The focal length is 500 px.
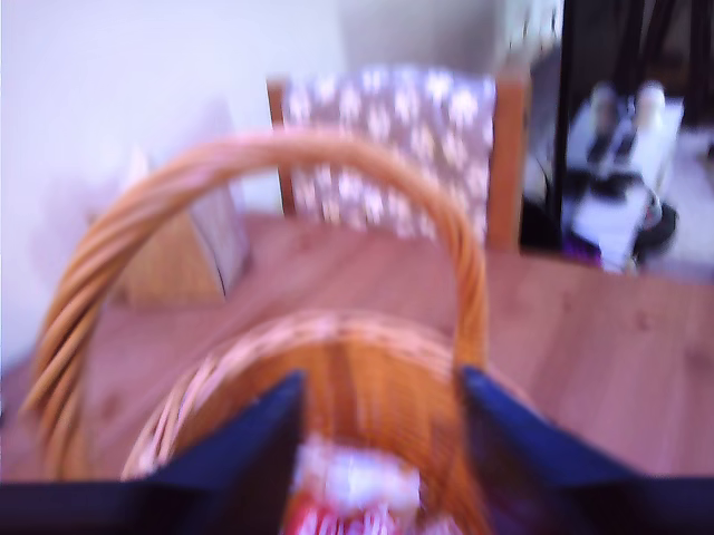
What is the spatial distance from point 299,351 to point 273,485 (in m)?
0.205

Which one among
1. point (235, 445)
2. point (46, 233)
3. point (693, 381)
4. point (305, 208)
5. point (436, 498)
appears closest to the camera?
point (235, 445)

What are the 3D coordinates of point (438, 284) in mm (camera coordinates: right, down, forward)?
(73, 11, 494)

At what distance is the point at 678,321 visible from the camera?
408 mm

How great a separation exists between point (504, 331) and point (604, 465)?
0.356 metres

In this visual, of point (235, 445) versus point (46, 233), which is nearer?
point (235, 445)

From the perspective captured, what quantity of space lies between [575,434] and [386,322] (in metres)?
0.182

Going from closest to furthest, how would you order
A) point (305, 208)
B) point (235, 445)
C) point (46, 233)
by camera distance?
1. point (235, 445)
2. point (46, 233)
3. point (305, 208)

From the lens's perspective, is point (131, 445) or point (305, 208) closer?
point (131, 445)

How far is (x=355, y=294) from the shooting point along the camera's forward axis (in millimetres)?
501

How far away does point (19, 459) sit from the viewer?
39.7 cm

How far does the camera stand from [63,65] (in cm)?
46.8

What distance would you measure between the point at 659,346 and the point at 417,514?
23.3 cm

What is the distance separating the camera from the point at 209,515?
7.5 centimetres

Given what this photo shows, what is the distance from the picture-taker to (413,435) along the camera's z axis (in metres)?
0.311

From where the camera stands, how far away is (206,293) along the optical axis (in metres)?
0.539

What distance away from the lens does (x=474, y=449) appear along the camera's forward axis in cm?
11.5

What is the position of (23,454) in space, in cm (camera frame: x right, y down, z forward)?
(-27.0, 14.3, 40.0)

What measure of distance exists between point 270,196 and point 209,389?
460 millimetres

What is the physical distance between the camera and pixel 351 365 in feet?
1.025

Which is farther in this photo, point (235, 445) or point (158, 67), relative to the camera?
point (158, 67)

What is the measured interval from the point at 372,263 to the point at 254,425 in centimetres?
44.5

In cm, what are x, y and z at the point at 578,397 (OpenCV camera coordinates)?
(15.3, 8.9, 36.3)
